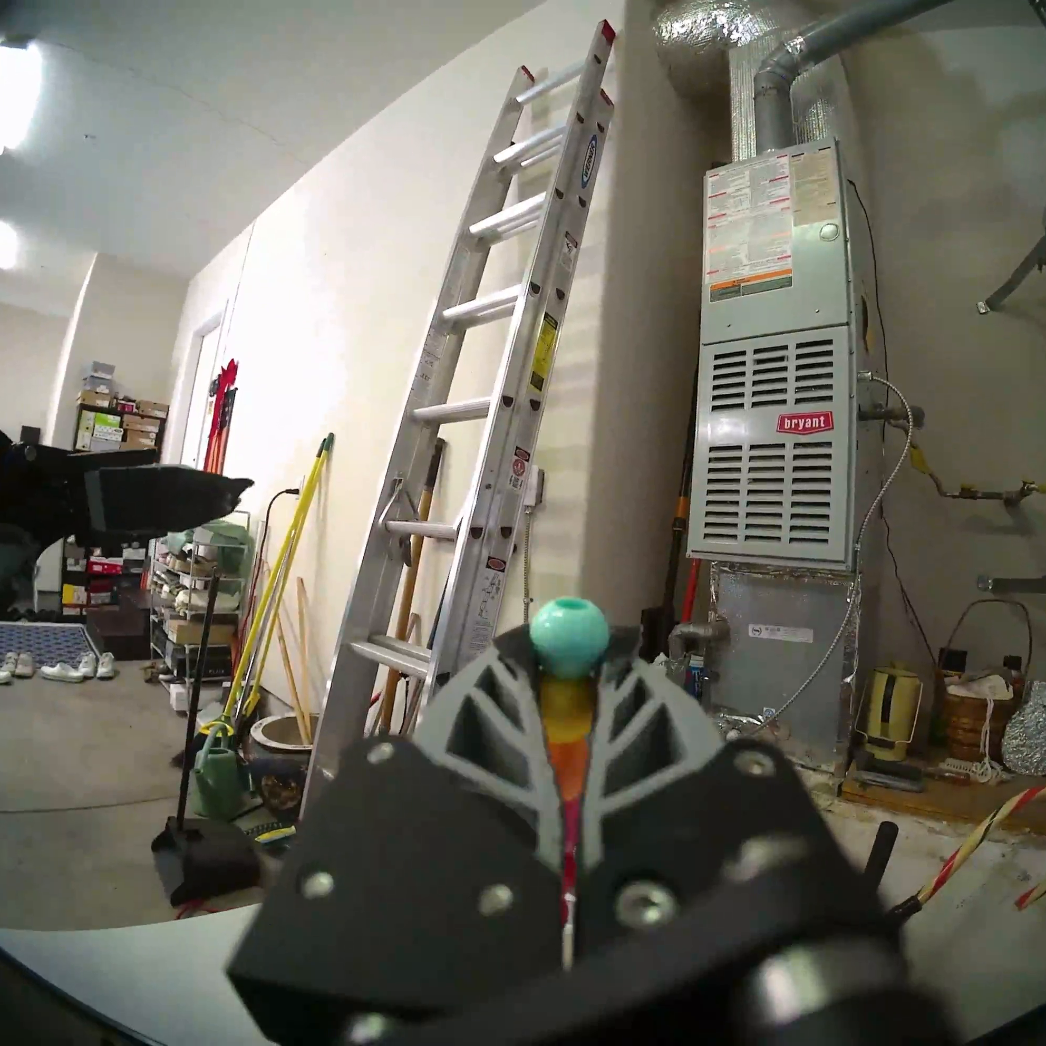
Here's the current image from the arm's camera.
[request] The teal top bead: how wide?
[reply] ~1.5 cm
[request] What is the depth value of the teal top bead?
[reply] ~9.7 cm
